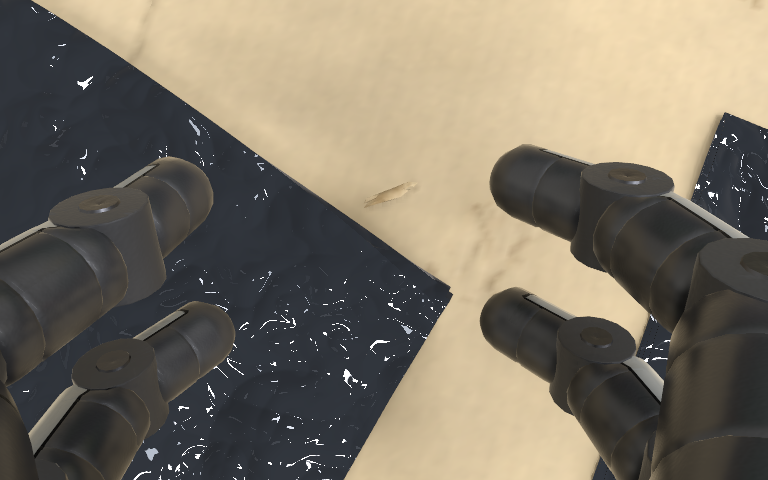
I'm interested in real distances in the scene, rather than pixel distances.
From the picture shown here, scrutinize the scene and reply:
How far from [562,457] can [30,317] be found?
16.7cm

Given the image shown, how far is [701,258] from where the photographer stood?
3.14 inches

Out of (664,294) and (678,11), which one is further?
(678,11)

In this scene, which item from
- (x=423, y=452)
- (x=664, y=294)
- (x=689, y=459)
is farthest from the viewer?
(x=423, y=452)

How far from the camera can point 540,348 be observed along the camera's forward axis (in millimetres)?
129

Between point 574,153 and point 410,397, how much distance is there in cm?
10.2

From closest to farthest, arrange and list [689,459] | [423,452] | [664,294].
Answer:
1. [689,459]
2. [664,294]
3. [423,452]

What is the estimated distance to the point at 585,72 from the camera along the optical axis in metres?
0.21

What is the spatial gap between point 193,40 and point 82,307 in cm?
14.6

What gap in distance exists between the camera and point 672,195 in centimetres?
9.9

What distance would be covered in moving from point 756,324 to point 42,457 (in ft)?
0.35

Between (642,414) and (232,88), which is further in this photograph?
(232,88)

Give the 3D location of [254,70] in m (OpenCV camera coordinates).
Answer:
(-0.046, -0.060, 0.207)

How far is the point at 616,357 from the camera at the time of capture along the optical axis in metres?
0.12

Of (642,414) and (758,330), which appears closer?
(758,330)

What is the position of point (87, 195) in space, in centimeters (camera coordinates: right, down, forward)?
(-5.3, -0.8, 10.4)

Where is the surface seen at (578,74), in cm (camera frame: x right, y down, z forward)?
(6.9, -5.9, 20.8)

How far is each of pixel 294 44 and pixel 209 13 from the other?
3.3cm

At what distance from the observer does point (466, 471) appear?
0.630 ft

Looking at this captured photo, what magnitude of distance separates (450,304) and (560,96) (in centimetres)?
8.4

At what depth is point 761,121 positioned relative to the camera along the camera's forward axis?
0.21 m

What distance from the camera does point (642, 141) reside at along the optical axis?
0.675 feet

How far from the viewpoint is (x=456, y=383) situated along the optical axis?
0.641ft
